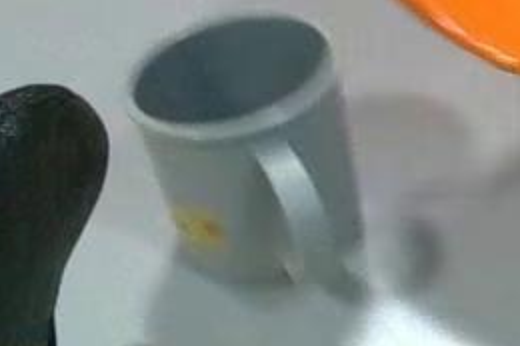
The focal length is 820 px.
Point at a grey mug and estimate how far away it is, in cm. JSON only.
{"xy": [231, 141], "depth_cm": 26.9}
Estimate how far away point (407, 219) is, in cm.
33.7
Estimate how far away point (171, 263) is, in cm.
33.6
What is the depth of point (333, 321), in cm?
30.2
